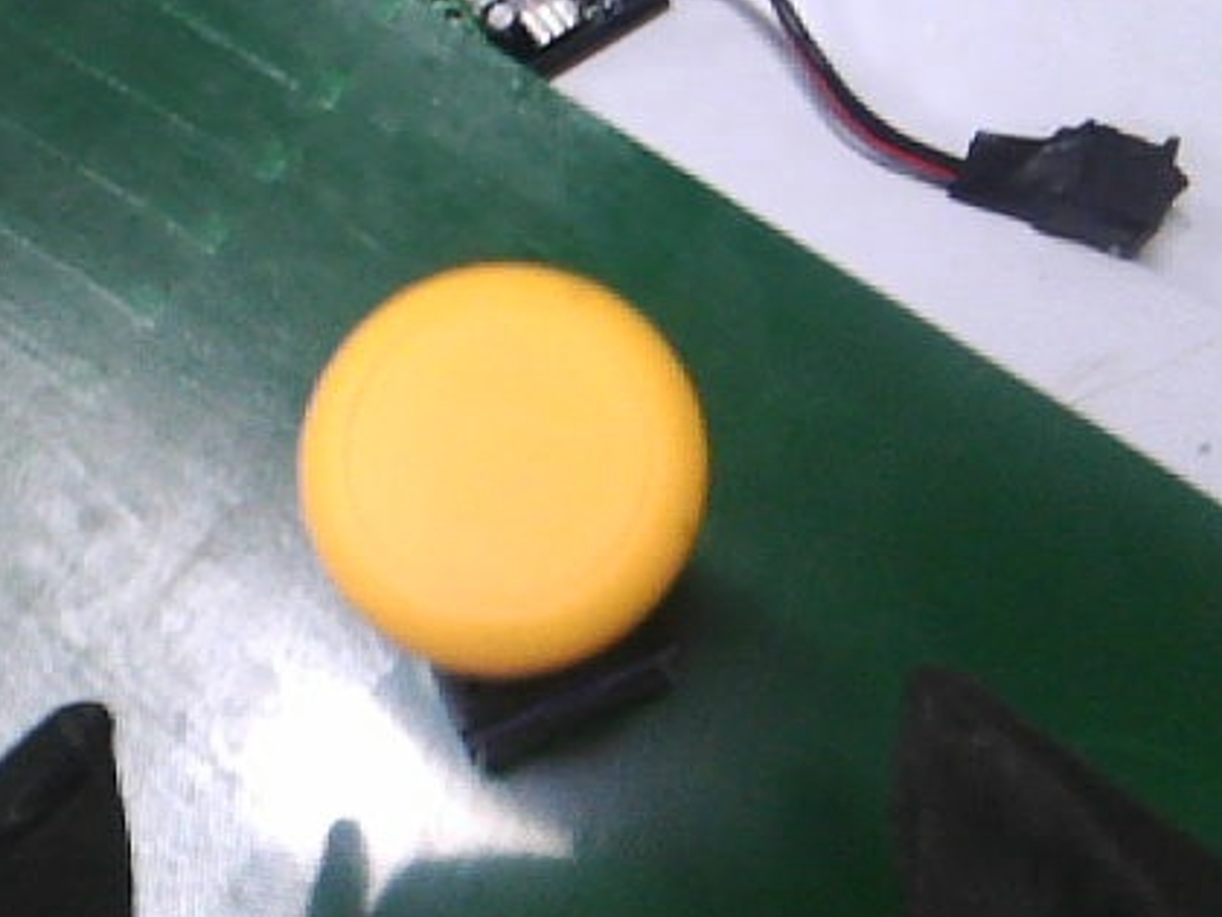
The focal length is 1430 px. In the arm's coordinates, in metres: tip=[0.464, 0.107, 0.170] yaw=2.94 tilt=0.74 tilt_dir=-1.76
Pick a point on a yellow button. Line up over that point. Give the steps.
Yellow button: at (507, 452)
Going straight down, the gripper lands at: (538, 867)
Error right in the picture ≈ -0.002 m
Error up in the picture ≈ 0.034 m
Picture right, in the arm's axes = (cos(yaw), sin(yaw)) = (cos(2.94), sin(2.94)) = (-0.980, 0.200)
Picture up, in the arm's axes = (-sin(yaw), cos(yaw)) = (-0.200, -0.980)
Move = error right × picture right + error up × picture up = -0.002 × (-0.980, 0.200) + 0.034 × (-0.200, -0.980) = (-0.005, -0.034) m
Goal = tip + move = (0.464, 0.107) + (-0.005, -0.034) = (0.459, 0.073) m
Distance to move = √((-0.005)² + (-0.034)²) = 0.034 m
Lined up before the move (within 0.02 m)? 0.034 ≥ 0.02, so no
